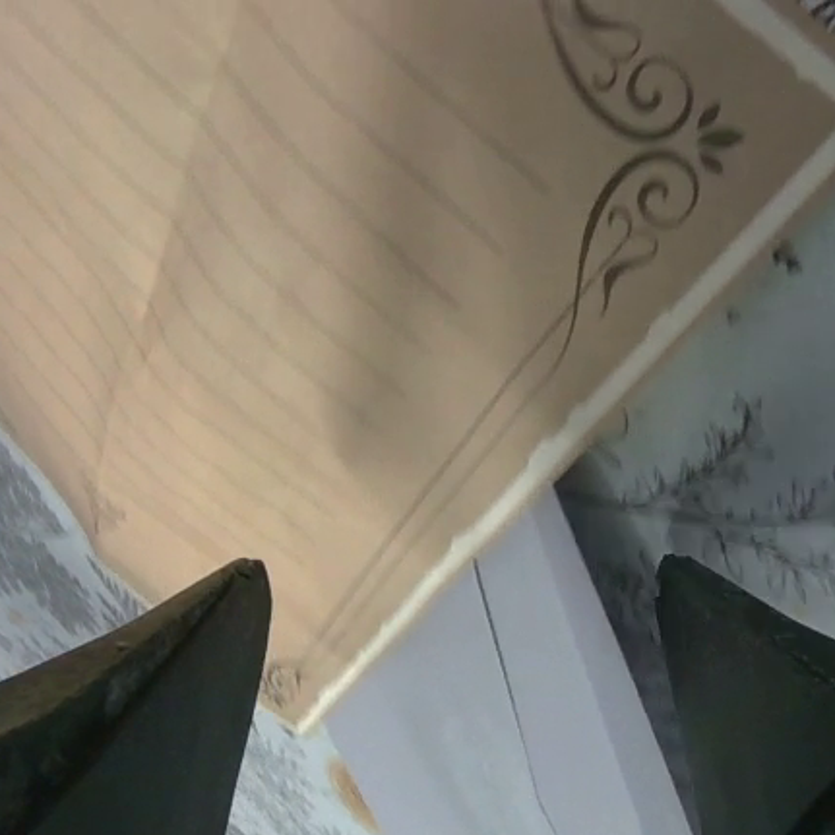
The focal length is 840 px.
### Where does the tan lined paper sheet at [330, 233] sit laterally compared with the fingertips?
Roughly 0.024m to the left.

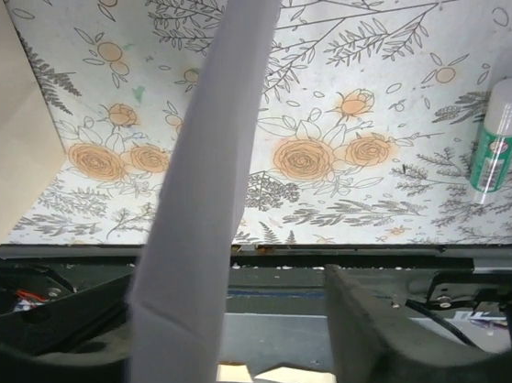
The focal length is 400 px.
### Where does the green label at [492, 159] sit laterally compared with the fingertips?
Roughly 0.122m to the right.

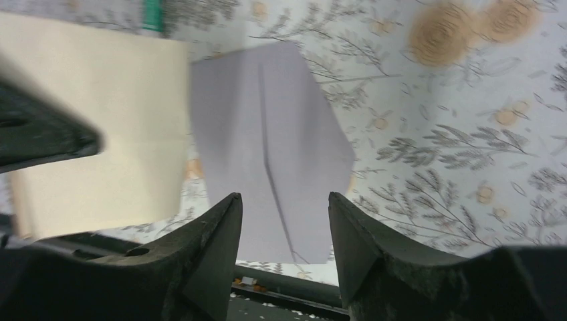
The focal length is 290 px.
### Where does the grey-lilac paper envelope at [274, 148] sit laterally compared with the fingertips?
Roughly 0.011m to the left.

